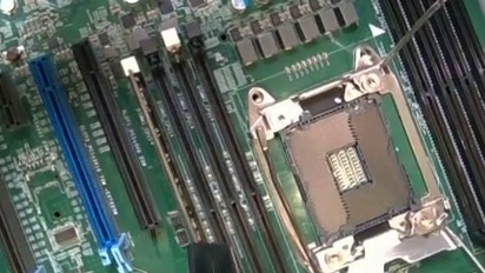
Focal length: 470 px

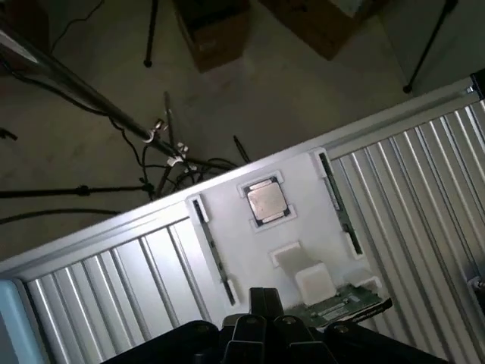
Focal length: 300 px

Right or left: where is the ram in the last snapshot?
Right.

